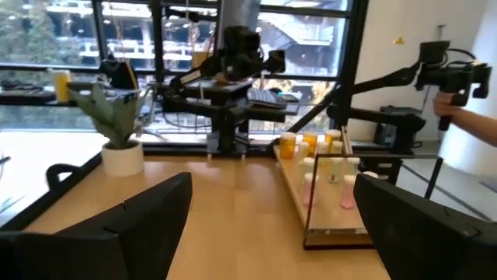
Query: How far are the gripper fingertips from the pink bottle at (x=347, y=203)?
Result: 431 millimeters.
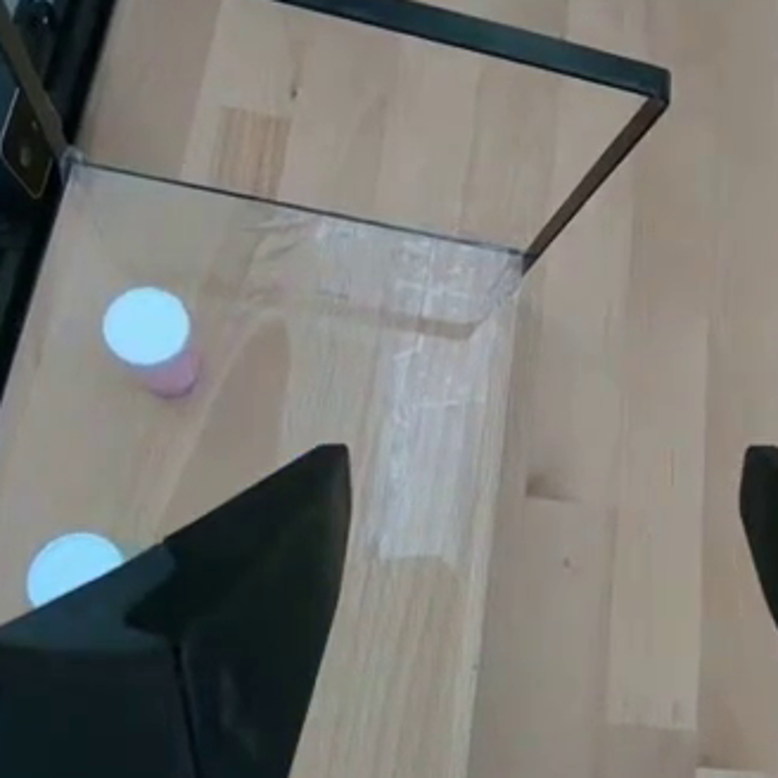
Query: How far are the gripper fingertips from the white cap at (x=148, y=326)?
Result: 181 millimeters.
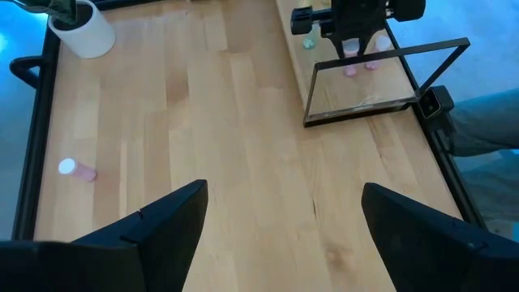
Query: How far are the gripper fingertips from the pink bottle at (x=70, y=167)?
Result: 450 millimeters.
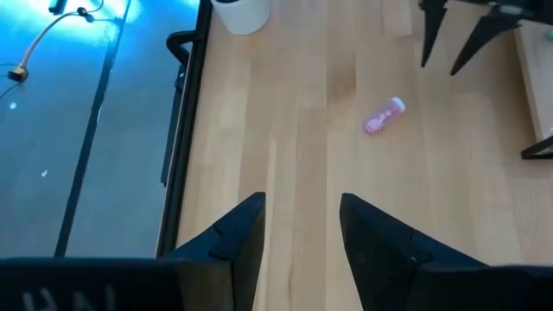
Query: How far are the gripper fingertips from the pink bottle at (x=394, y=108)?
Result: 360 millimeters.
